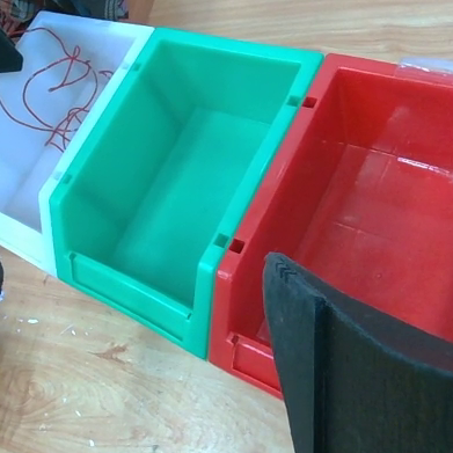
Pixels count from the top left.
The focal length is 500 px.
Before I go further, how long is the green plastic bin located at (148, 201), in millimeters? about 181 millimeters
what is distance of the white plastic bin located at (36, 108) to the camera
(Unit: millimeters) about 422 millimeters
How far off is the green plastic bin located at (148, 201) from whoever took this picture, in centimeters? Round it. about 37 centimeters
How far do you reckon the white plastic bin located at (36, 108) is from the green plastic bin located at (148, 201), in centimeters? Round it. about 13 centimeters
